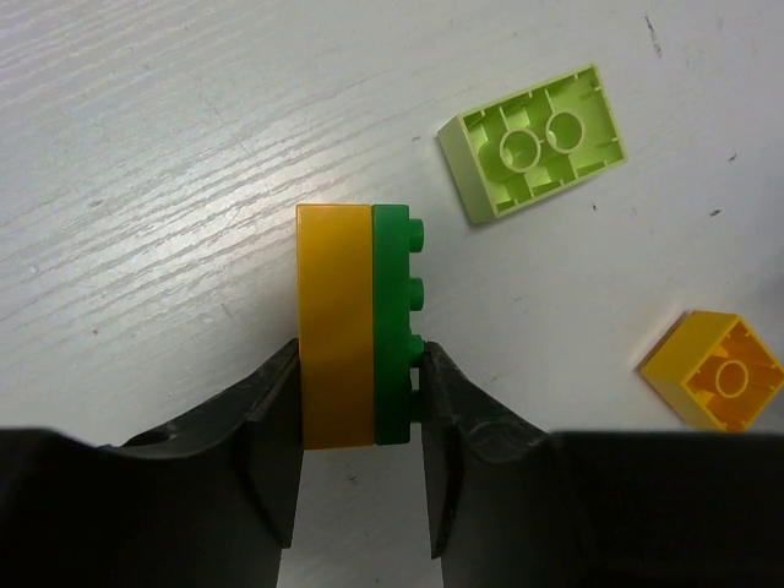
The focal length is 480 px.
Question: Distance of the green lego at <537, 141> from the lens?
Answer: 14.1 cm

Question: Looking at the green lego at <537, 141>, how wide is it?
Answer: 3.1 cm

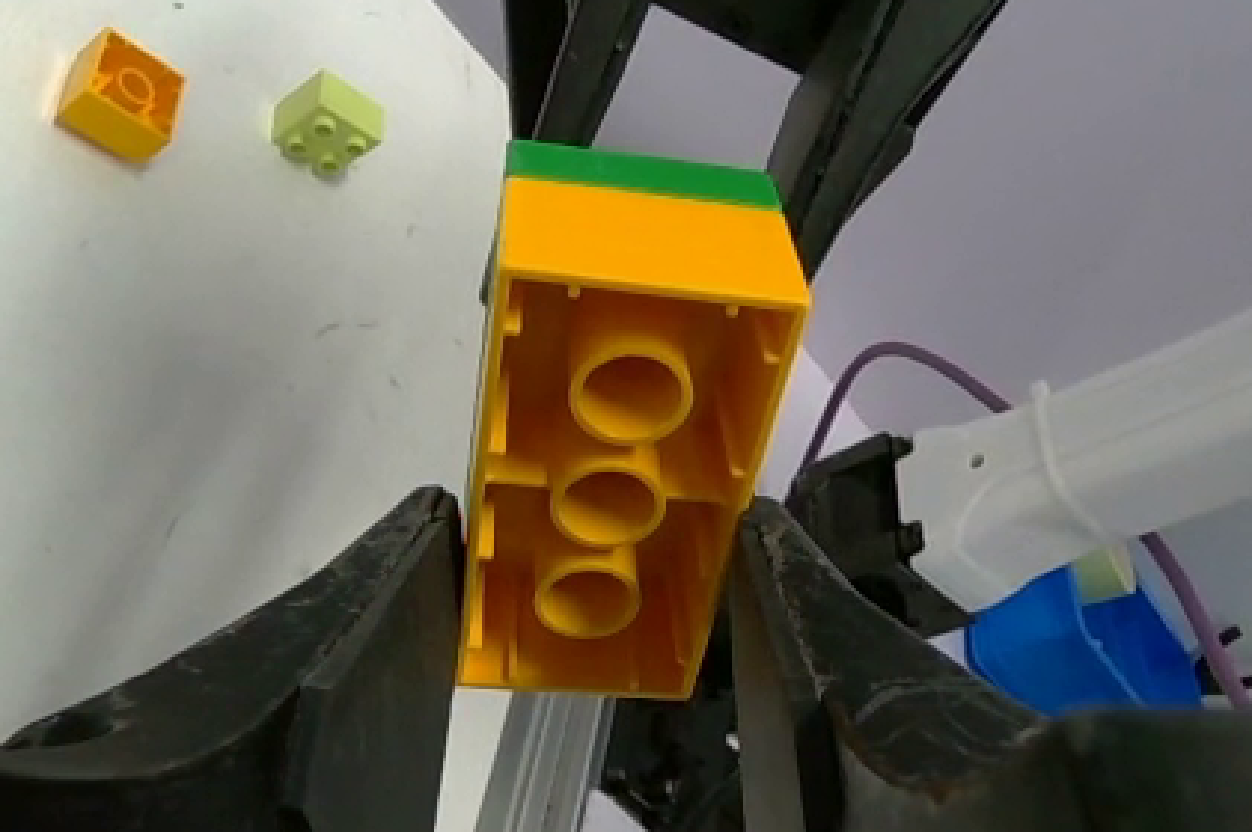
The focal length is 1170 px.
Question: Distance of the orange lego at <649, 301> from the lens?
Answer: 12.2 cm

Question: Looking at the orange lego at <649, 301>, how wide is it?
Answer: 3.1 cm

